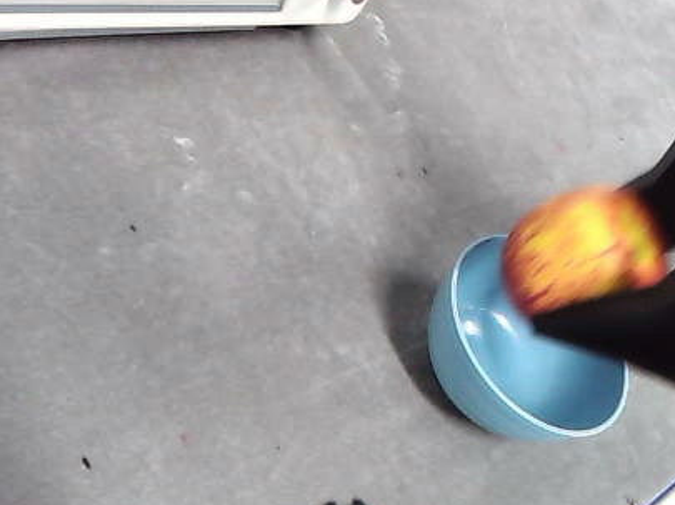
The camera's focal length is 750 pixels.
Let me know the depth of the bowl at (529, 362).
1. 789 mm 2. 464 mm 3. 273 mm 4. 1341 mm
2.

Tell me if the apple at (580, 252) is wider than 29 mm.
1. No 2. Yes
2.

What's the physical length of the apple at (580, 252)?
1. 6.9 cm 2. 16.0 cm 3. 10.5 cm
1.

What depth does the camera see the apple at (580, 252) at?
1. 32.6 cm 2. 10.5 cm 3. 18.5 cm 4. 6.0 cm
1.

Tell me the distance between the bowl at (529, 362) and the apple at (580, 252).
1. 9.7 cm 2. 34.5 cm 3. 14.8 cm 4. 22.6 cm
3.

